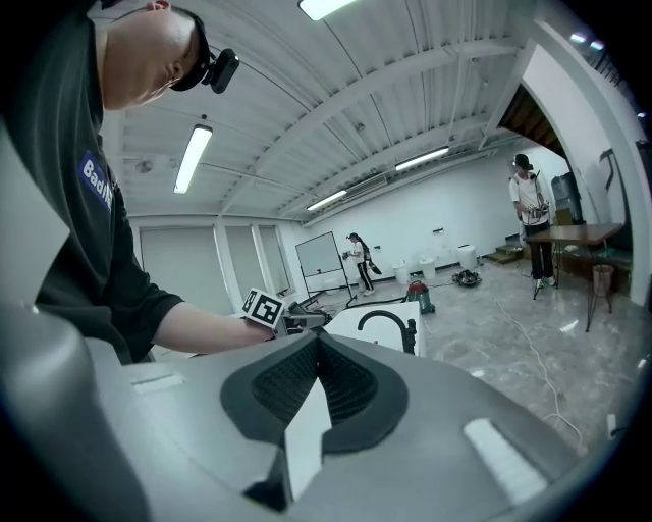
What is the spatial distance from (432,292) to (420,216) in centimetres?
228.7

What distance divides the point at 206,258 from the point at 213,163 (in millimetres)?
2019

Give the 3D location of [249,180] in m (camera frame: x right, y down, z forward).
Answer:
(-1.234, -1.308, 2.328)

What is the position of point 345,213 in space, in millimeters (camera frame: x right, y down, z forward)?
(816, -1443, 4912)

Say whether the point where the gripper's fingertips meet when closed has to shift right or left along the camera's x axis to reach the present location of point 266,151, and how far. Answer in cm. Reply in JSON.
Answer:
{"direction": "left", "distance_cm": 82.5}

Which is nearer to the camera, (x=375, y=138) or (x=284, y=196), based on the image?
(x=375, y=138)

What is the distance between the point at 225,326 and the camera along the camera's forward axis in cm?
27.7

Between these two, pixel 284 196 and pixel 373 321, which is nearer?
pixel 373 321

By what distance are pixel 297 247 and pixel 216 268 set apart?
2114 mm

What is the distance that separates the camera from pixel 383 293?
3.479m

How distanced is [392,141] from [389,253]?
2.984 metres

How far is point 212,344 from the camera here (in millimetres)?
253

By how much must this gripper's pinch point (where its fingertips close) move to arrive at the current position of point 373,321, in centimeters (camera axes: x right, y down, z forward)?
(48.3, 53.5, 118.8)

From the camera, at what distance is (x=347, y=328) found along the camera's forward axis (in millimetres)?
1438

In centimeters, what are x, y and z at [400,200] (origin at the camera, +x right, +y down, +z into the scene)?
(230.8, -164.8, 399.3)

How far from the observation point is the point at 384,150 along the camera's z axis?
2629 millimetres

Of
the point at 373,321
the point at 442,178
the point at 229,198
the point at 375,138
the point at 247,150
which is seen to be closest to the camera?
the point at 373,321

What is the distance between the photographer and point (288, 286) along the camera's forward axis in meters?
4.632

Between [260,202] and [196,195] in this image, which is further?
[260,202]

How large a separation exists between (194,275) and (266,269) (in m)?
1.795

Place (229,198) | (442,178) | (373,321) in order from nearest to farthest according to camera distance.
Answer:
(373,321), (229,198), (442,178)

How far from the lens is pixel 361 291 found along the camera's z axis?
4091mm

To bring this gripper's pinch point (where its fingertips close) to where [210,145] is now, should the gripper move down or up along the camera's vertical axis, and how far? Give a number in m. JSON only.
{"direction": "up", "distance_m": 1.527}

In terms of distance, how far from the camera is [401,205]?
4000 mm

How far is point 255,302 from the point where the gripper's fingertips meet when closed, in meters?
0.249

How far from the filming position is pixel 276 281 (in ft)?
14.158

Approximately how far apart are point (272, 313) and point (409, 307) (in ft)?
3.974
